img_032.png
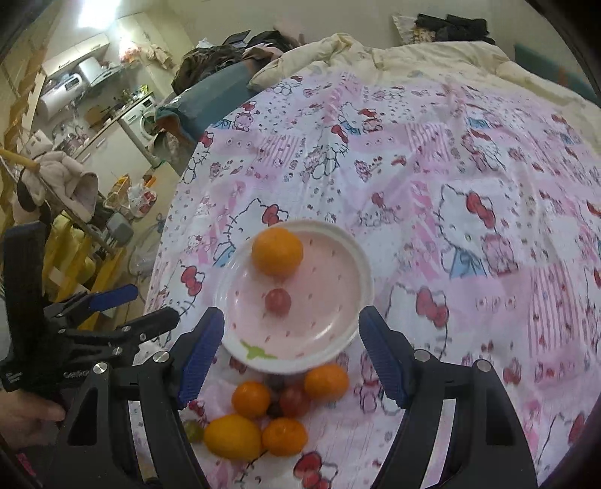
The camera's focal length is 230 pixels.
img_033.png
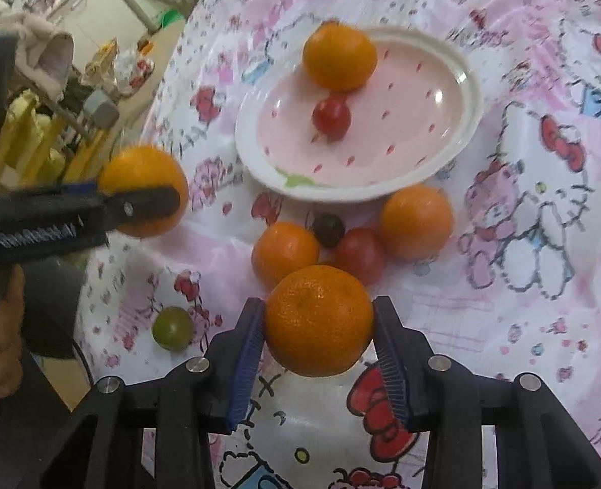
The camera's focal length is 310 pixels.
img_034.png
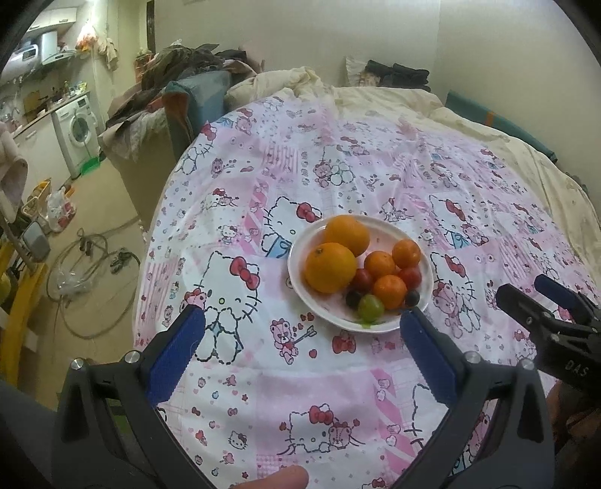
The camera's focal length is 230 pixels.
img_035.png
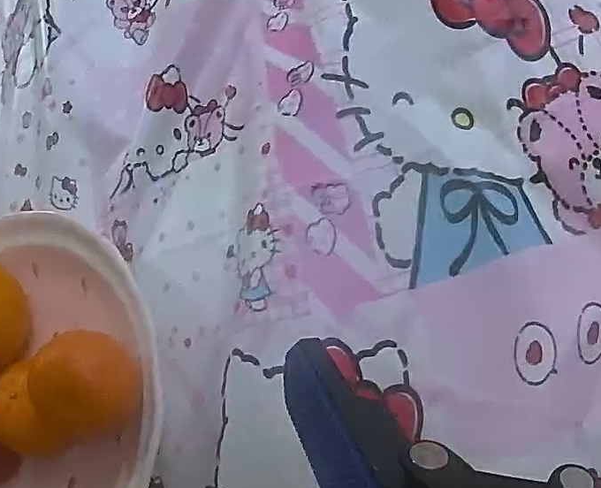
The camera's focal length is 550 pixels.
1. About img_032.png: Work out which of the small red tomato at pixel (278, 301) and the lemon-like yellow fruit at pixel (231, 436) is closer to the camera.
The lemon-like yellow fruit is closer.
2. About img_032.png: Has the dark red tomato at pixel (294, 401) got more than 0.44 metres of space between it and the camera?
no
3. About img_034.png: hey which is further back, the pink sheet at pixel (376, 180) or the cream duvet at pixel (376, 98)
I'd go with the cream duvet.
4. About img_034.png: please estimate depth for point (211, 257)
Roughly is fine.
That's 0.28 metres.
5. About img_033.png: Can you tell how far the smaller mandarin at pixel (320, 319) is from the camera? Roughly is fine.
I'd estimate 0.10 metres.
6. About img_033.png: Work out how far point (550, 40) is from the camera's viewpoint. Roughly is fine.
Around 0.17 metres.
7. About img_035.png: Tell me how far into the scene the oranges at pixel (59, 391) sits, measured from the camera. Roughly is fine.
I'd estimate 0.18 metres.
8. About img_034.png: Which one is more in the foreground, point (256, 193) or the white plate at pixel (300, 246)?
The closer one is the white plate at pixel (300, 246).
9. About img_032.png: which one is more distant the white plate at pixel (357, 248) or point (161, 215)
Point (161, 215) is further away.
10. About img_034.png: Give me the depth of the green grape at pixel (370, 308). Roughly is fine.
Close to 0.24 metres.
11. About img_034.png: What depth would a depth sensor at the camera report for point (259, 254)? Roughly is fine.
Estimated at 0.30 metres.
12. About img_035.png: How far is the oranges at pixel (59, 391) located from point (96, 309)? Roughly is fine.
Close to 0.06 metres.
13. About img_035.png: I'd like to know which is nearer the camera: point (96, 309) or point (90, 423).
I'd say point (90, 423).
